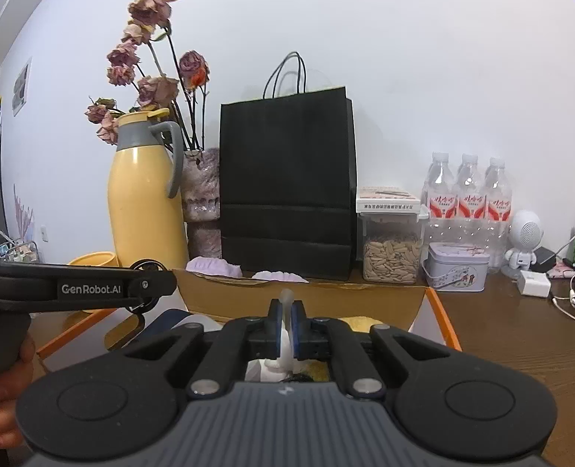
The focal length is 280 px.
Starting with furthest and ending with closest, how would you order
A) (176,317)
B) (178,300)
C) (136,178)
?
(136,178) → (178,300) → (176,317)

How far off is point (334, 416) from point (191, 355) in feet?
0.151

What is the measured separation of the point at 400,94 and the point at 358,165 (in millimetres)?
171

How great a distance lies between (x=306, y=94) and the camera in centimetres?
42.3

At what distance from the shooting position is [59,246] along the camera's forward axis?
40.82 inches

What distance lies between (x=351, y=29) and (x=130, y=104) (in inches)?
25.57

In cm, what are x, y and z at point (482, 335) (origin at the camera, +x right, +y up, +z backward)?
(24.5, -12.7, -26.7)

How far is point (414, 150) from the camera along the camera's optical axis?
18.94 inches

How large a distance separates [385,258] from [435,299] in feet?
0.658

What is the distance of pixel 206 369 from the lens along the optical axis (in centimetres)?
6.1

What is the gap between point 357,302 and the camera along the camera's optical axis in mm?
290

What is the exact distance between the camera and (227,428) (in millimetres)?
41

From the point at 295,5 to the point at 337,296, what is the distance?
0.608m

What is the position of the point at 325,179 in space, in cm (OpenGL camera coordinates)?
(6.1, 8.8, -44.1)

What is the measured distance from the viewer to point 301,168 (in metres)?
0.454

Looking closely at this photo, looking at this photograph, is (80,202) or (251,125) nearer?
(251,125)

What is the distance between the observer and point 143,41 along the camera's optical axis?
41.2cm

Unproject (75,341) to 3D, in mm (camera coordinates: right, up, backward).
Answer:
(-199, -100, -189)

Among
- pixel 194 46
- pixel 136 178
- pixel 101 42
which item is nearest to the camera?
pixel 136 178

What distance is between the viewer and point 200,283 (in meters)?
0.340

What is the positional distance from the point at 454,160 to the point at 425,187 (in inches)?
3.40

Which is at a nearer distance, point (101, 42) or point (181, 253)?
point (181, 253)
